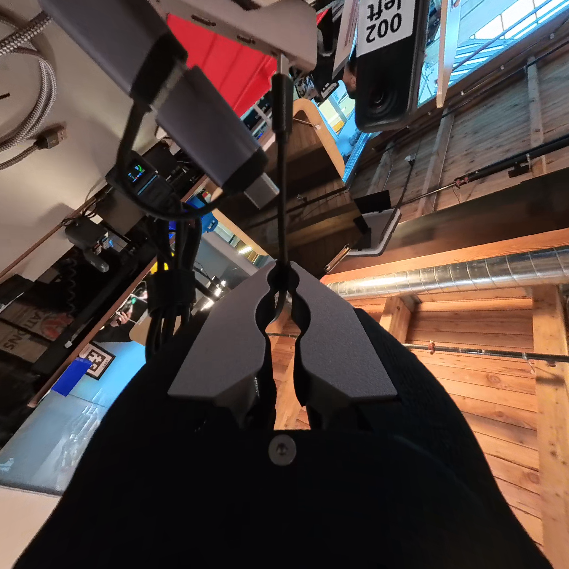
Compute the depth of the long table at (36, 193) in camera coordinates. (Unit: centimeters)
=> 29.0
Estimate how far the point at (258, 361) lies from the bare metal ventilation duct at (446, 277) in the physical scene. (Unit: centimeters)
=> 242.2
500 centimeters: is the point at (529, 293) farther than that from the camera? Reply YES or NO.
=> NO
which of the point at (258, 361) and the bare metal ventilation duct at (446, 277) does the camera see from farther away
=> bare metal ventilation duct at (446, 277)
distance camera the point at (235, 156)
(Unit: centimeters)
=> 7.2
